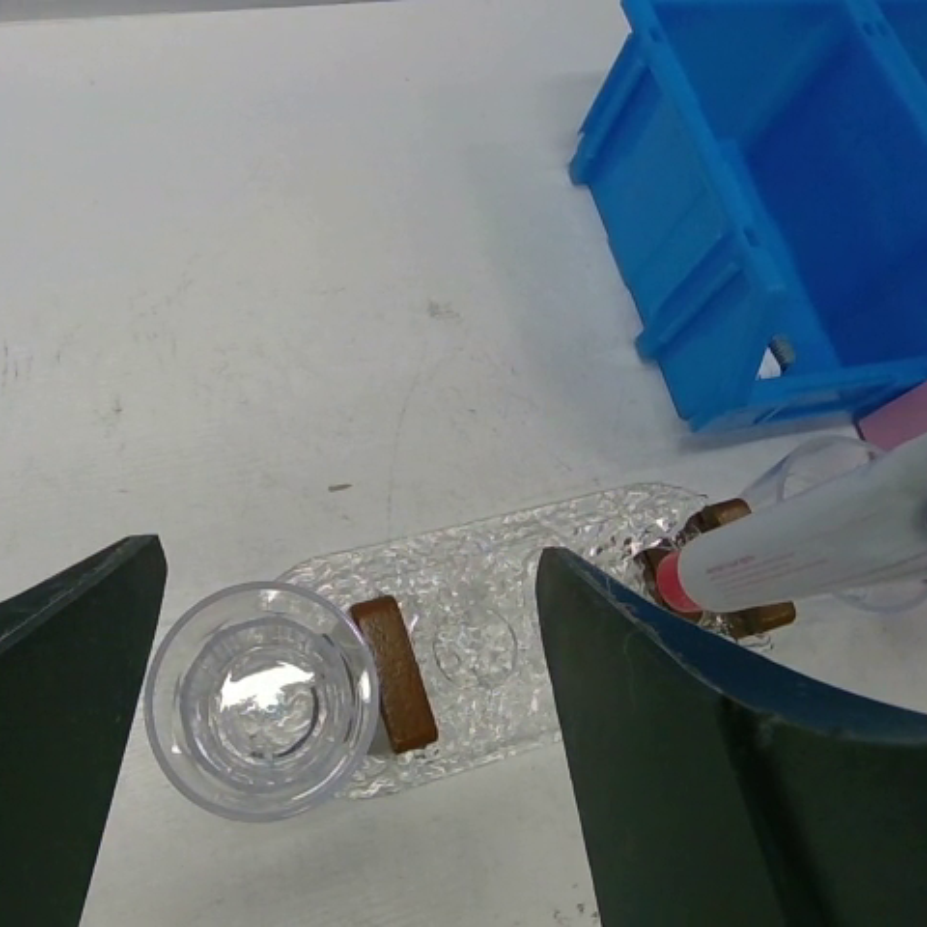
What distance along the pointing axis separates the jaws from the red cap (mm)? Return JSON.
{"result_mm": 84}

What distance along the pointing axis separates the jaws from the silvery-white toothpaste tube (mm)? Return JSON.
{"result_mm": 50}

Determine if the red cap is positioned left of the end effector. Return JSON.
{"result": false}

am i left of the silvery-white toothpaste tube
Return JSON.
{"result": true}

